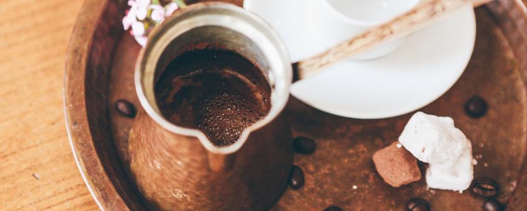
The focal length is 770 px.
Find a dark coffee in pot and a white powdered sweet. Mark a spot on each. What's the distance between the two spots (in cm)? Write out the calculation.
Dark coffee in pot: at (213, 94), depth ~ 30.7 cm
White powdered sweet: at (433, 139), depth ~ 32.7 cm
Offset across the image ~ 9.5 cm
Depth offset = 32.7 - 30.7 = 2.0 cm
Total distance = sqrt(offset across the image**2 + depth offset**2) = sqrt(9.5**2 + 2.0**2) = 9.7 cm
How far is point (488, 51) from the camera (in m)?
0.372
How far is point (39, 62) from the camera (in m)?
0.382
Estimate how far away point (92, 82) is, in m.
0.349
